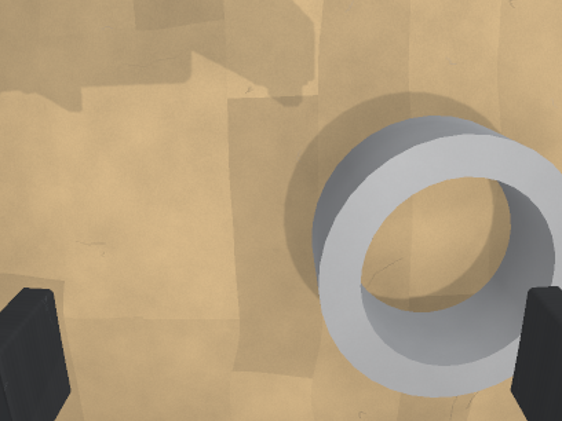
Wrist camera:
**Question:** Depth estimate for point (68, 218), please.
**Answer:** Approximately 25.3 cm.

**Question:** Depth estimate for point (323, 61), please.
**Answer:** Approximately 23.4 cm.

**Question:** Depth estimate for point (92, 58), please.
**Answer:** Approximately 23.3 cm.

